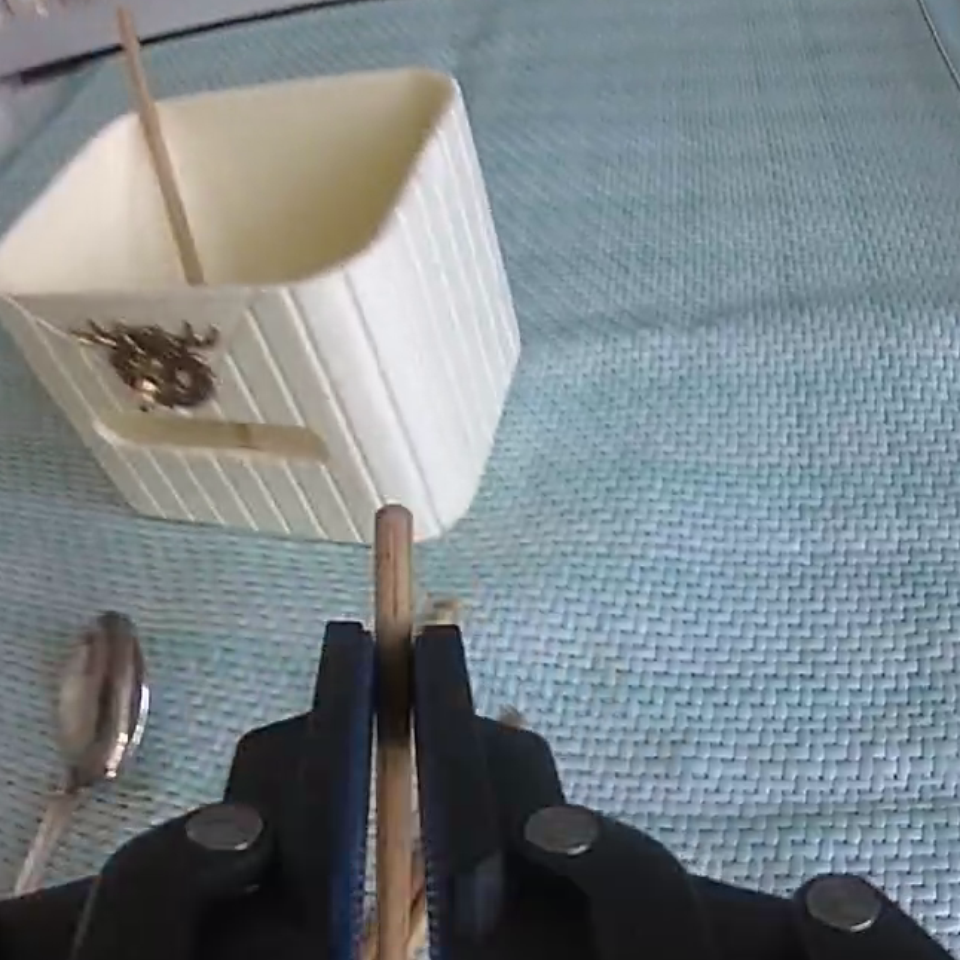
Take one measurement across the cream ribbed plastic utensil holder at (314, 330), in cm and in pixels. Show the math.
Actual size ≈ 18.0 cm
Edge pixels: (216, 524), (283, 82)
Size in the image = √((283 − 216)² + (524 − 82)²) = 447 px
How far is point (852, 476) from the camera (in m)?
0.303
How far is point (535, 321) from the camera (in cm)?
40.6
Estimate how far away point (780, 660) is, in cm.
26.4
